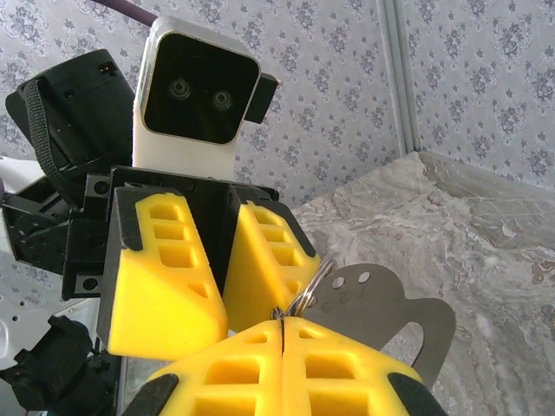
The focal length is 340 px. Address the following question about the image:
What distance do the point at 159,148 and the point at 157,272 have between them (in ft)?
0.251

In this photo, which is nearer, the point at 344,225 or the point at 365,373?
the point at 365,373

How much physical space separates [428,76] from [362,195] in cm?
29.0

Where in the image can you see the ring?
(314, 287)

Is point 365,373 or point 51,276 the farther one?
point 51,276

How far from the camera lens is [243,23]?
0.638 m

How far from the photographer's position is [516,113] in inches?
22.22

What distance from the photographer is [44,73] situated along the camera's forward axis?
0.580 ft

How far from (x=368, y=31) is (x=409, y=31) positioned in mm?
84

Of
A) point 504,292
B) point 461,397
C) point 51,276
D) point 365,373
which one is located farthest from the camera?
point 51,276

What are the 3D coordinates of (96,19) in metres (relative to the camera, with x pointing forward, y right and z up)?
(0.562, -0.305, 0.317)

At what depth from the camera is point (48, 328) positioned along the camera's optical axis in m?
0.403

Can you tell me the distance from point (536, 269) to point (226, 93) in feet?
1.544

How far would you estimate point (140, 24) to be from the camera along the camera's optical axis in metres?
0.586

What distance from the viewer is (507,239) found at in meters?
0.488

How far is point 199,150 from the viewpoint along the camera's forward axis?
0.528 ft

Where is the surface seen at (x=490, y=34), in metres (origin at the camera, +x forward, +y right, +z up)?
(0.548, 0.346, 0.285)

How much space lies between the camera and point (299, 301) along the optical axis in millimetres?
109
